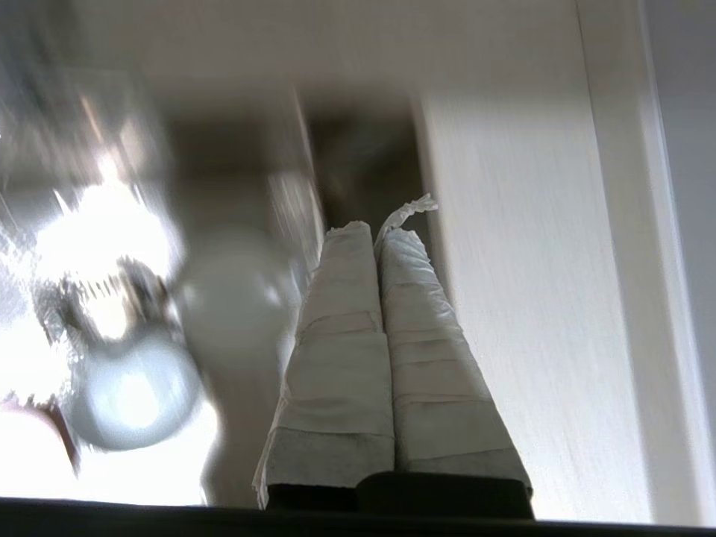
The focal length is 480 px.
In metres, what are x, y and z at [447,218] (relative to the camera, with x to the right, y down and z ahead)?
(0.065, -0.037, 0.361)

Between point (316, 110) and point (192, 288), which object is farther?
point (192, 288)

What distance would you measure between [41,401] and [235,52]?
1.192 ft

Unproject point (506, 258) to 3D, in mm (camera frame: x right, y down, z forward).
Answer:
(112, -8, 376)

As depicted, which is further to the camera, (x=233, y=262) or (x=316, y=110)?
(x=233, y=262)

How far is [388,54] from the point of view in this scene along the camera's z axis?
1.162ft

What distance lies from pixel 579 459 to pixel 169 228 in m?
0.43

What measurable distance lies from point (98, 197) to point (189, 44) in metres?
0.23

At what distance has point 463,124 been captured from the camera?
1.223 feet

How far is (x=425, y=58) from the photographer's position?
14.37 inches

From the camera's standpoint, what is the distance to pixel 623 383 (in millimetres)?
401

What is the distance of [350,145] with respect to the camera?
0.41 meters

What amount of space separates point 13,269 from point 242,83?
30.8 cm

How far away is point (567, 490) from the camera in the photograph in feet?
1.23

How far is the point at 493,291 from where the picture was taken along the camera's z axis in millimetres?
370

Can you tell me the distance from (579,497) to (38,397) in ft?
1.57

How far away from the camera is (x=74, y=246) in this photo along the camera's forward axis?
18.02 inches

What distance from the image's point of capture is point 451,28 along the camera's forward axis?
37.5 cm

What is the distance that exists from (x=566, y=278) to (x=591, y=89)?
0.518 feet

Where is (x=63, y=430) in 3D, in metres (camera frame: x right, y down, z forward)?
(-0.268, 0.148, 0.417)
